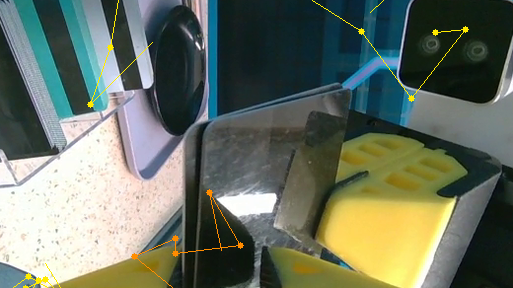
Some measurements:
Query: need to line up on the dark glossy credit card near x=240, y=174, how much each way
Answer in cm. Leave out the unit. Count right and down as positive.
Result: (0.3, -2.5)
